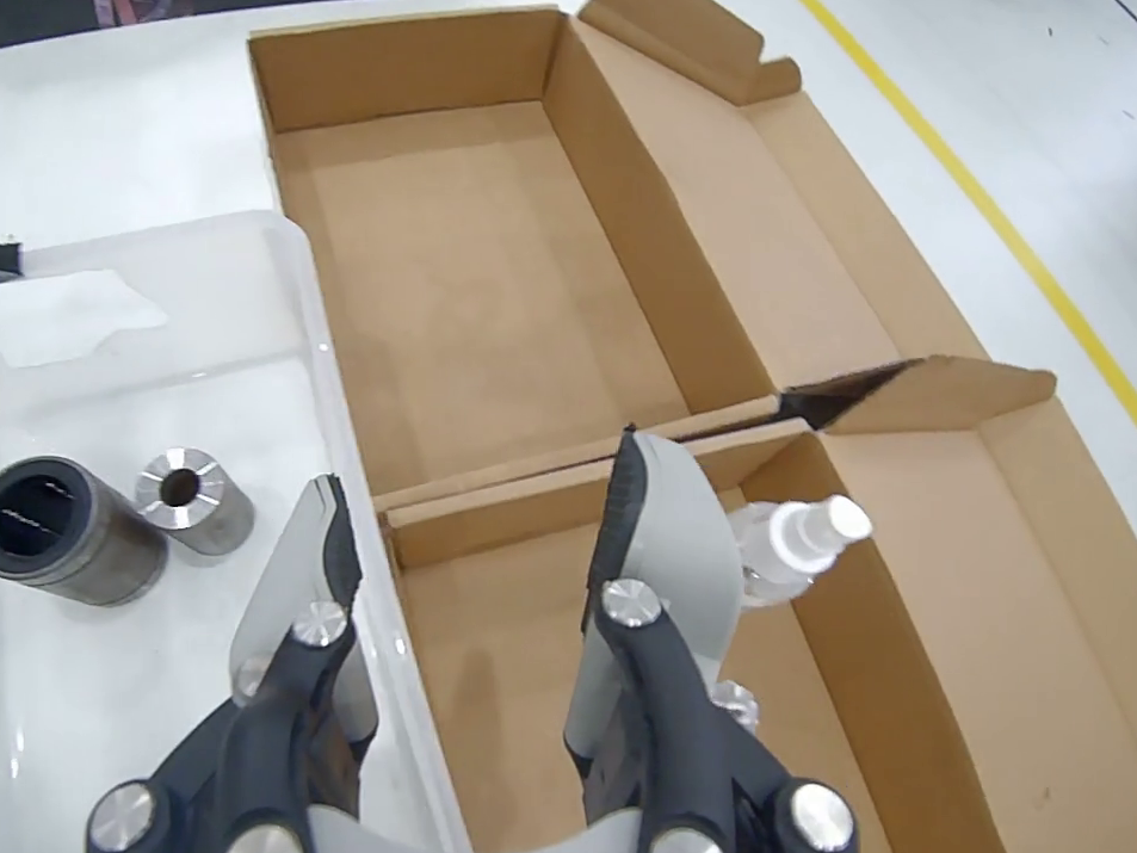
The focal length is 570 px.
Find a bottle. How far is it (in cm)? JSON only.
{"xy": [796, 551], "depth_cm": 19.5}
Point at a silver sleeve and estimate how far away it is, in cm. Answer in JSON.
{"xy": [193, 498], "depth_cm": 26.5}
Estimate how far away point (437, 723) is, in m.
0.270
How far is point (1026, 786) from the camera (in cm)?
23.6
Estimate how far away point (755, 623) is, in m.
0.306
